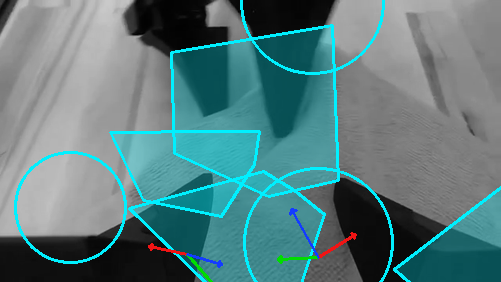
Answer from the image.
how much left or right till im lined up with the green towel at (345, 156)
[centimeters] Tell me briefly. Close to 3.6cm to the right.
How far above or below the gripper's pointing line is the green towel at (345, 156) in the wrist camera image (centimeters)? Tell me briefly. Looks like 0.5cm up.
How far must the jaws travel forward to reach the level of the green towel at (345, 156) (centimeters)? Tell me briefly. About 1.8cm.
